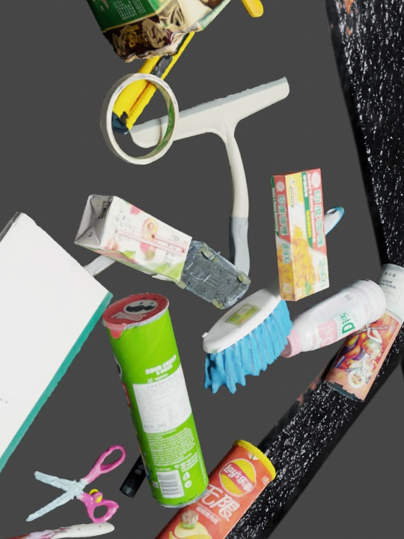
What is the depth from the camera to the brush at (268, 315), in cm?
90.3
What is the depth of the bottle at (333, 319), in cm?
98.6
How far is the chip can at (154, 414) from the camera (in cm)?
74.9
